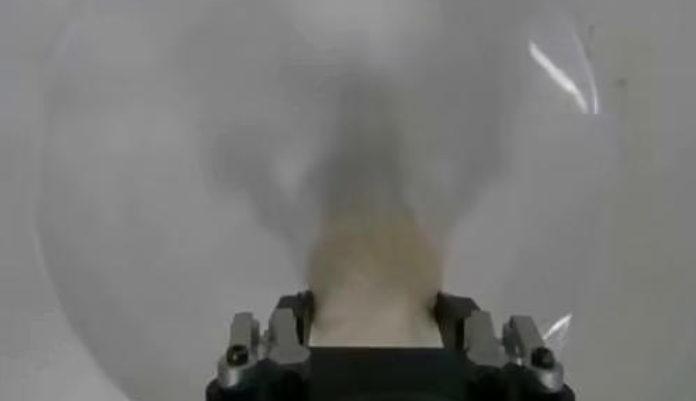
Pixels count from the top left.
<question>Does the camera see the point at (685, 168) at a greater distance than the point at (163, 194)? (Y/N)</question>
<answer>Y</answer>
<question>Let me know whether the point at (433, 62) is farther from the camera than 100 millimeters. (Y/N)</question>
<answer>Y</answer>
<question>Give the 3D distance separating the point at (591, 196) and the point at (176, 2). Use mm. Number only.</question>
<answer>261</answer>
<question>Give me the depth of the point at (353, 97). Use mm. Number only.</question>
<answer>253</answer>
<question>Does the point at (176, 2) lie farther from the camera than the point at (634, 72)? (Y/N)</question>
<answer>N</answer>
<question>Give an estimate of the distance between the point at (634, 72) and the point at (433, 62). Use mm. Number only.</question>
<answer>135</answer>
<question>distance from the point at (353, 97) to the point at (685, 168)? Use mm. Number only.</question>
<answer>224</answer>
<question>The point at (591, 196) is less than 200 millimeters from camera, true? (Y/N)</question>
<answer>N</answer>
